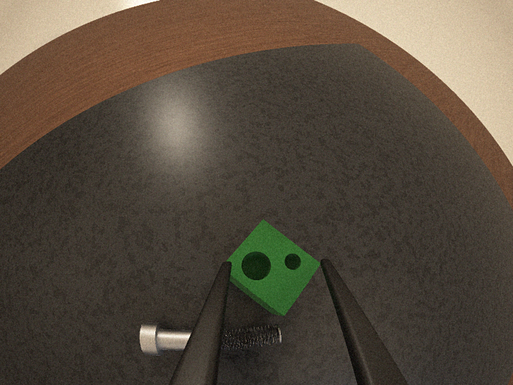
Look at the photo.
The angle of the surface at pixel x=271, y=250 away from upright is 90°.
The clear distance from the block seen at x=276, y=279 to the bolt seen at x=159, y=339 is 9 millimetres.
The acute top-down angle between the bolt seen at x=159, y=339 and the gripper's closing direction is 6°.
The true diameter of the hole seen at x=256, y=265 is 23 millimetres.
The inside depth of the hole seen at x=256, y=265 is 21 millimetres.
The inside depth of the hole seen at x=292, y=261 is 14 millimetres.
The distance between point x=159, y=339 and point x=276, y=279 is 112 millimetres.
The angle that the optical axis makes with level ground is 61°.
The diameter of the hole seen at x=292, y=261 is 14 millimetres.
